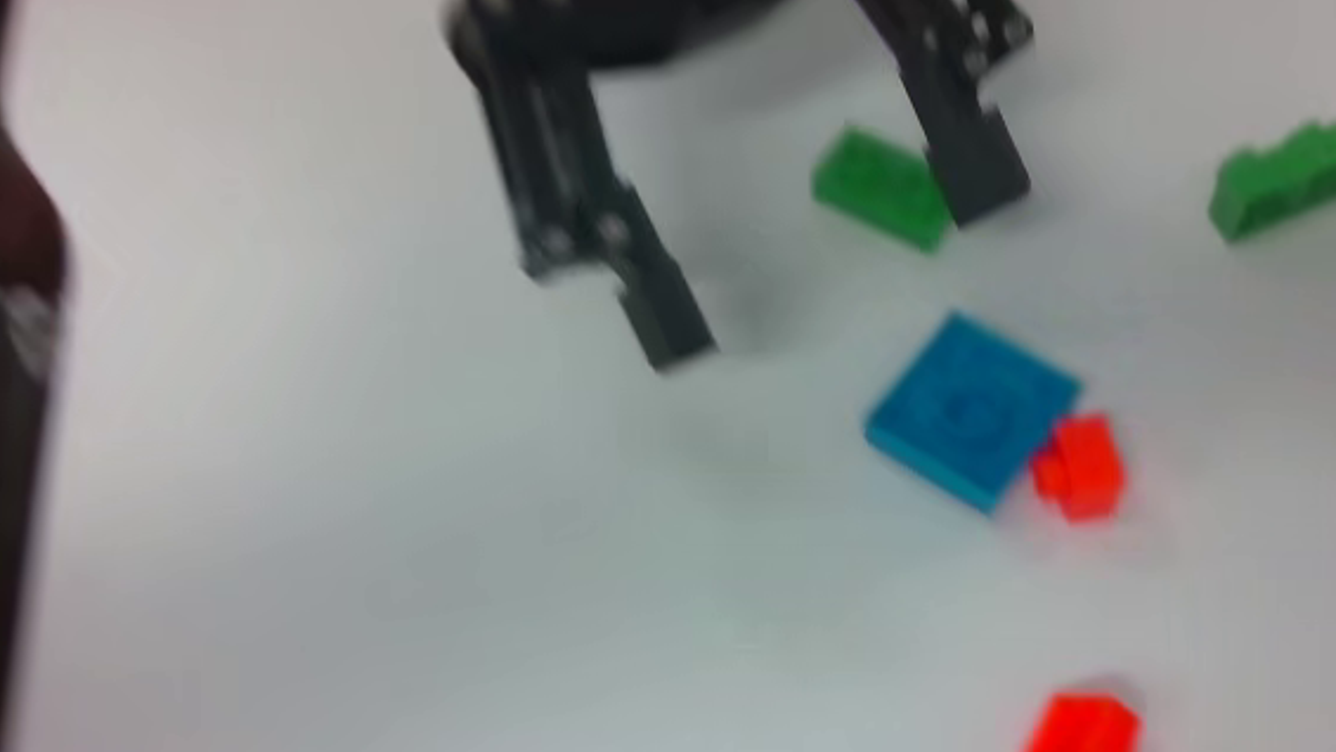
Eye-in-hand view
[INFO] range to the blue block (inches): 11.2
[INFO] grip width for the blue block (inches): 1.2
